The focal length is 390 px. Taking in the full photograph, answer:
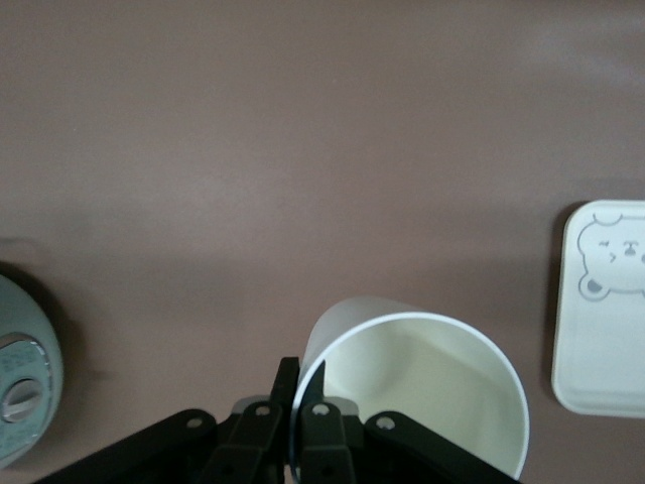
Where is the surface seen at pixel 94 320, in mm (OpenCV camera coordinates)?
(-275, 88, 461)

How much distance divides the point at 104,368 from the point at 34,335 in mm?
85

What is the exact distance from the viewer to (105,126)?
0.44 m

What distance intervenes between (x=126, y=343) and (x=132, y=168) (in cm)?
20.4

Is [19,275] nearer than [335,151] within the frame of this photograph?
No

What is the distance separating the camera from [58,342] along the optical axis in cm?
46.8

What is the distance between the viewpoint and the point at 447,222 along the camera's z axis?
1.349ft

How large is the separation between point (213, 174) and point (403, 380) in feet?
1.05

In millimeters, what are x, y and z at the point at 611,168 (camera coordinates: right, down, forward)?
(289, -78, 391)

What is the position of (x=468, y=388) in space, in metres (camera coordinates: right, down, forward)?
(0.059, 0.059, 0.162)

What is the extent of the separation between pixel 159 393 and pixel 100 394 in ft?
0.25

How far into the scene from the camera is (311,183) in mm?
421

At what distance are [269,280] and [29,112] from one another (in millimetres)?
337

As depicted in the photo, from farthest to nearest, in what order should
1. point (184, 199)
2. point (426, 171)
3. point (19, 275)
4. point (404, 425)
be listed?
point (19, 275), point (184, 199), point (426, 171), point (404, 425)

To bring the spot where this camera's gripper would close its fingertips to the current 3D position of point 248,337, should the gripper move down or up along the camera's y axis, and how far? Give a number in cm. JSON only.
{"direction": "down", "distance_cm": 4.1}

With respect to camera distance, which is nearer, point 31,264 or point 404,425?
point 404,425

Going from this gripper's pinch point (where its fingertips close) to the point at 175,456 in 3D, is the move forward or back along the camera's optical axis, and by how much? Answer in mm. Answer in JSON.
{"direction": "back", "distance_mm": 62}

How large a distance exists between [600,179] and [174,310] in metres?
0.48

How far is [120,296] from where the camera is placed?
454mm

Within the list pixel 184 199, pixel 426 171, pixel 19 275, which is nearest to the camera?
pixel 426 171

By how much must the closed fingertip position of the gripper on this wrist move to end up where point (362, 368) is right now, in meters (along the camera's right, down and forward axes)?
(0.029, 0.000, 0.036)

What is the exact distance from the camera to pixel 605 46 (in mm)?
382

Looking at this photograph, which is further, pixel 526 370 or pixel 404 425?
pixel 526 370

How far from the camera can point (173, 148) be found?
0.43m

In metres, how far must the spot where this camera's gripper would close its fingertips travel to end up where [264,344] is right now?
0.29

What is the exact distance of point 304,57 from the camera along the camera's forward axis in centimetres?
41.0

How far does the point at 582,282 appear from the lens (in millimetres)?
401
